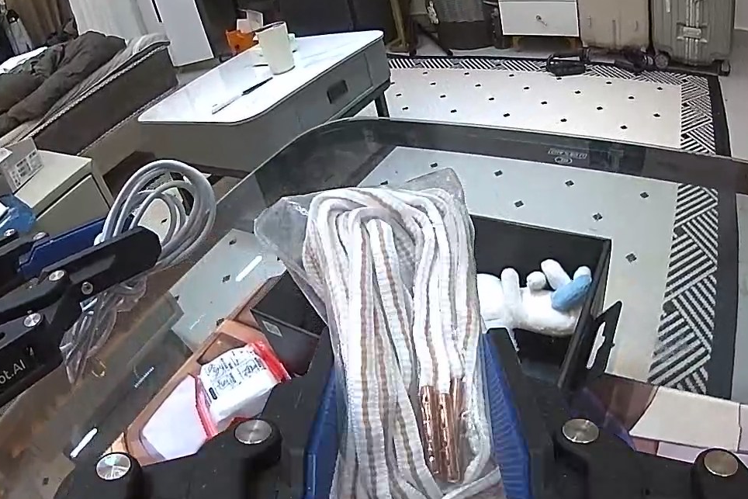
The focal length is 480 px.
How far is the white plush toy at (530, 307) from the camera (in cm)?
27.2
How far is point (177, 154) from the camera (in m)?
1.188
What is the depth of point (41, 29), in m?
3.115
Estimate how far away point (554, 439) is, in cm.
7.5
